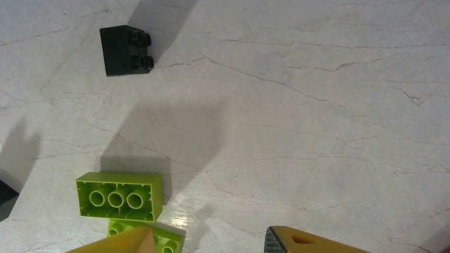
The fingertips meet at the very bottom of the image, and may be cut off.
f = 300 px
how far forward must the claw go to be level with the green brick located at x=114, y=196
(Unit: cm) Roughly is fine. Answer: Roughly 12 centimeters
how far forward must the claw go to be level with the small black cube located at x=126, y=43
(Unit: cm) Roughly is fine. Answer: Roughly 13 centimeters
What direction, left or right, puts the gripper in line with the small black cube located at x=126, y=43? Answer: Left
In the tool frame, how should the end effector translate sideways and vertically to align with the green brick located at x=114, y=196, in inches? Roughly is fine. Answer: Left: 3 inches and down: 3 inches
